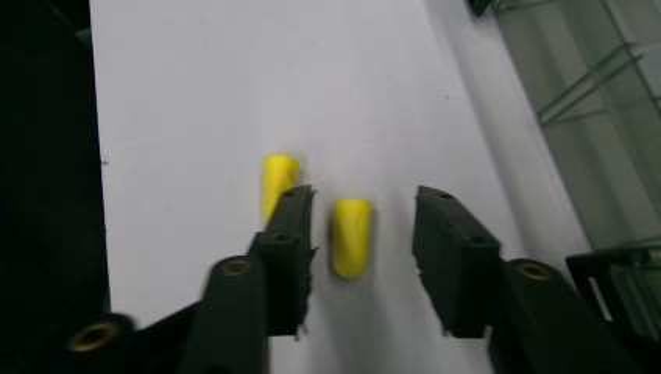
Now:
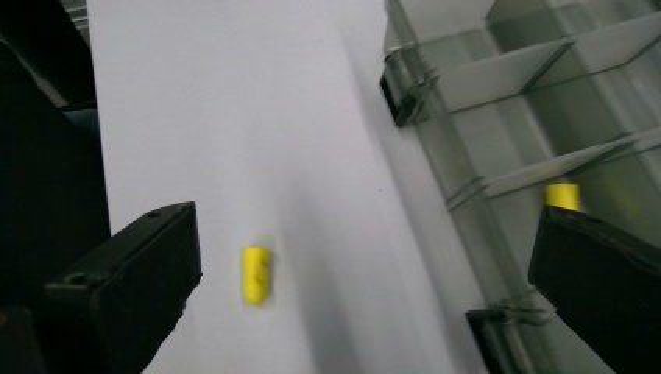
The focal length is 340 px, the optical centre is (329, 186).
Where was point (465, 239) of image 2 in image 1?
[564, 163]
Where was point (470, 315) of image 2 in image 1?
[571, 261]
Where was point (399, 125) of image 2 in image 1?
[479, 11]
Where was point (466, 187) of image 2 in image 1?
[601, 65]
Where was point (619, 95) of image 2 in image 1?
out of view
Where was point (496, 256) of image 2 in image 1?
[648, 163]
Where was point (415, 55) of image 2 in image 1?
out of view
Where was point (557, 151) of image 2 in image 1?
out of view
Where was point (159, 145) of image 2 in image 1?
[164, 33]
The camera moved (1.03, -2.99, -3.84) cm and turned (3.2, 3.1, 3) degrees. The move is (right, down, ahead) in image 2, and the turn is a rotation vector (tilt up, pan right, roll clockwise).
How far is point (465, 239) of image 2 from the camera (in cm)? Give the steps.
In image 1: (564, 163)
Lens distortion: small
Without the rotation = (564, 163) rotated by (-3.2, -3.1, -3) degrees = (536, 171)
Disparity in x = 536 − 465 = 71 px
Pixels from centre = 536 − 329 = 207 px
Depth = (focal length × move right − pixels from centre × move ahead) / disparity = (340 × 1.03 − 207 × (-3.84)) / 71 = (350.2 − (-794.88)) / 71 = 1145.08 / 71 = 16.1 cm
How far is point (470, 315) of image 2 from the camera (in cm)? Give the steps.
In image 1: (571, 261)
Lens distortion: small
Without the rotation = (571, 261) rotated by (-3.2, -3.1, -3) degrees = (551, 266)
Disparity in x = 551 − 470 = 81 px
Pixels from centre = 551 − 329 = 222 px
Depth = (focal length × move right − pixels from centre × move ahead) / disparity = (340 × 1.03 − 222 × (-3.84)) / 81 = (350.2 − (-852.48)) / 81 = 1202.68 / 81 = 14.8 cm
